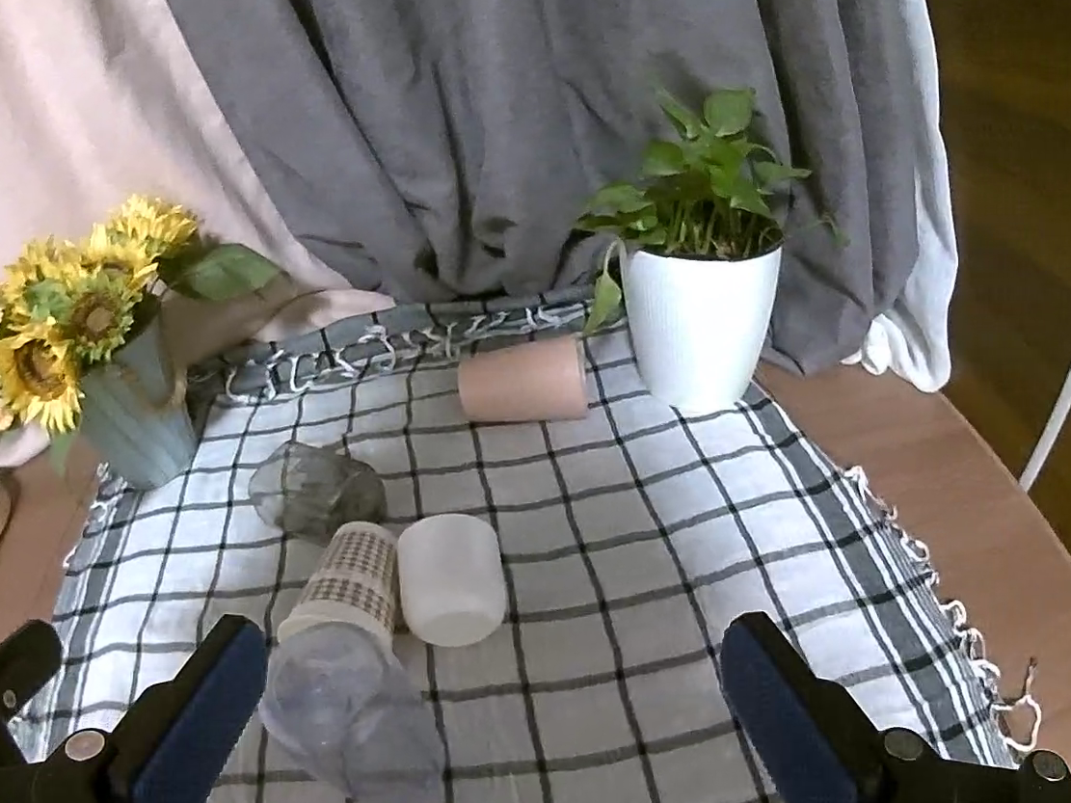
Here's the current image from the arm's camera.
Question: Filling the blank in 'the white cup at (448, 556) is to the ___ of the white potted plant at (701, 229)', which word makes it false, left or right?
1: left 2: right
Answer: 2

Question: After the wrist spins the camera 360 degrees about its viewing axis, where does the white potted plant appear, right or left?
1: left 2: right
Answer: 2

